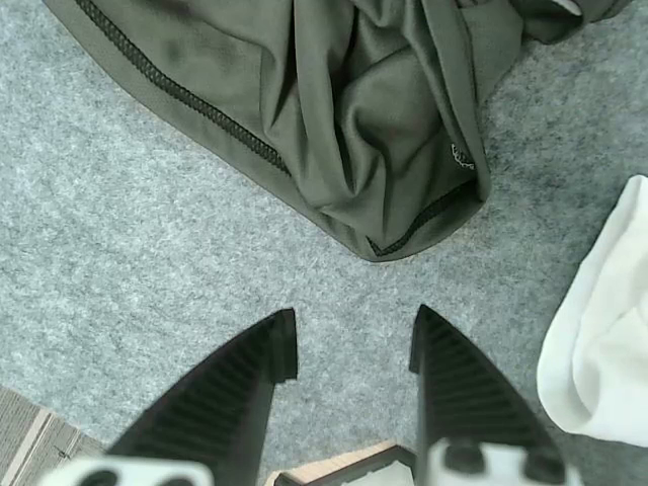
What depth would a depth sensor at the camera report for the spot at pixel (273, 435)? (in centimetres) Answer: About 24.8 centimeters
Who's closer to the camera, the spot at pixel (407, 131) or the spot at pixel (285, 218)? Answer: The spot at pixel (407, 131)
What's the distance from my viewpoint to the spot at pixel (489, 330)? (in centimetres) Answer: About 22.9 centimeters
How far does the spot at pixel (233, 206) lie from the point of view of this shot? (in centimetres) Answer: About 22.0 centimeters
Tell me the distance between the spot at pixel (19, 395) and the spot at pixel (29, 301). (in centimetres) Answer: About 5.5 centimeters
How far off is the spot at pixel (19, 395) from whoever took this picture? (in centimetres) Answer: About 24.7 centimeters
